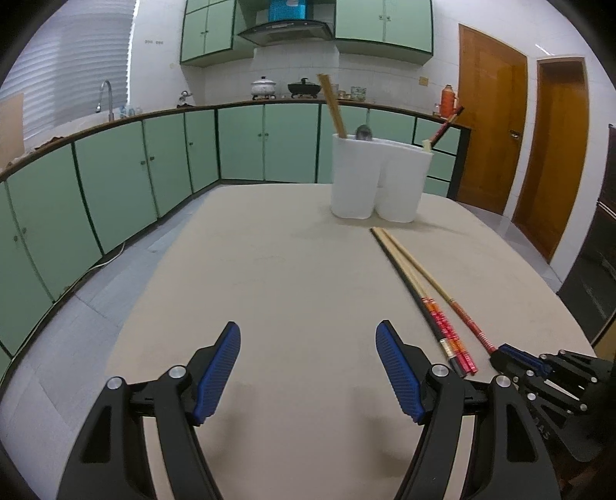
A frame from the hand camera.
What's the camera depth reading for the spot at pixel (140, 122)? 964 mm
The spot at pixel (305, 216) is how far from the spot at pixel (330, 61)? 2270 mm
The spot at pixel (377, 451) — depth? 106 mm
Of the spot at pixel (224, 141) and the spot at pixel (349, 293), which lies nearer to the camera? the spot at pixel (349, 293)
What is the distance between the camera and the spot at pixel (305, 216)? 358 mm
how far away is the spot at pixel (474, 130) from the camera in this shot 1647 mm
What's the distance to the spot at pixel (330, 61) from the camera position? 1653 mm
